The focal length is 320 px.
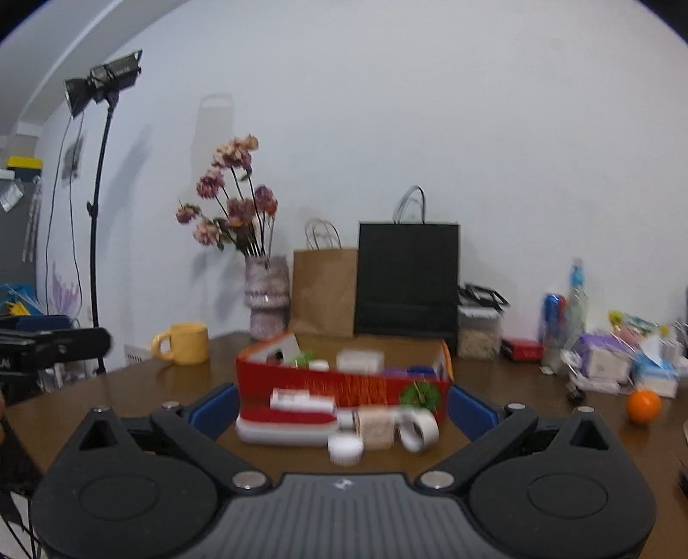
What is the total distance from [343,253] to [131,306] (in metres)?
1.07

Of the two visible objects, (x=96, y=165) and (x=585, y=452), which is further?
(x=96, y=165)

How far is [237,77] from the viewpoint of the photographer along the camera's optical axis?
942 millimetres

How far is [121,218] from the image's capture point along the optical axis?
122.1 cm

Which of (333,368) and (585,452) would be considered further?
(333,368)

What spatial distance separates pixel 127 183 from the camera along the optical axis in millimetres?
1189

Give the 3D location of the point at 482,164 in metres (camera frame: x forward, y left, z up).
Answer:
(0.746, -0.373, 0.394)

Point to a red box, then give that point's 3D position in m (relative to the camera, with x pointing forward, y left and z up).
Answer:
[339, 380], at (0.442, 0.008, -0.097)

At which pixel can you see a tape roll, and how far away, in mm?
[417,428], 358 mm

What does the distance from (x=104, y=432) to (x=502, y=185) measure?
2.983 feet

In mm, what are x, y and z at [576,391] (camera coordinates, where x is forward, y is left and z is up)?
(454, -418, -146)

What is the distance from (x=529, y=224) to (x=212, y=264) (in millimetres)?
1016

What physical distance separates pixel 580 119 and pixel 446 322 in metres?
0.75

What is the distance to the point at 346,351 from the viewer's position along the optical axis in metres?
0.65

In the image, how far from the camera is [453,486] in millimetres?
55

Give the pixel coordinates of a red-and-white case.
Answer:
(286,423)

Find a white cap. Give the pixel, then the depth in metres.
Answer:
(345,449), 0.336 metres

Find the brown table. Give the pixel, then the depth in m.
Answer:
(515, 396), 0.497 m

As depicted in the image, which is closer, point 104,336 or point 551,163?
point 104,336

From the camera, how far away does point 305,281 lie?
0.90 metres

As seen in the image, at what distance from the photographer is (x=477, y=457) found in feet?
0.21

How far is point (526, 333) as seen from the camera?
2.526 feet
